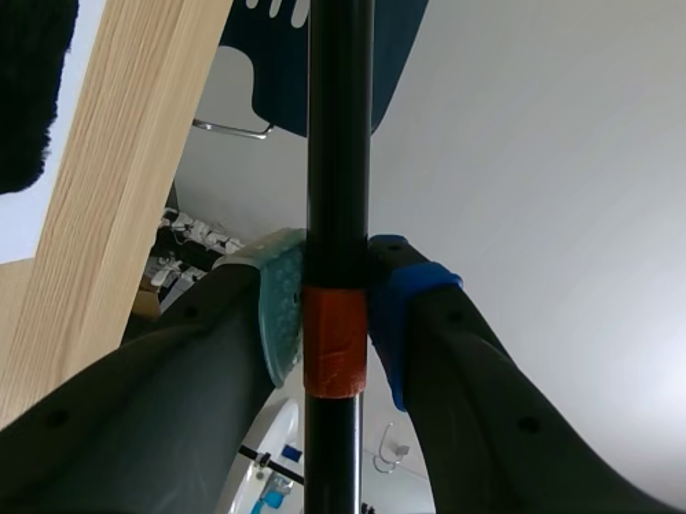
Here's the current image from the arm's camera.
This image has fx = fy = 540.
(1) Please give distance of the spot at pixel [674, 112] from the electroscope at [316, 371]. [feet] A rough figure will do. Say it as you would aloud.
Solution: Not found
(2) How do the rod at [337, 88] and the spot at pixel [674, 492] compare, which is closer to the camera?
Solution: The rod at [337, 88]
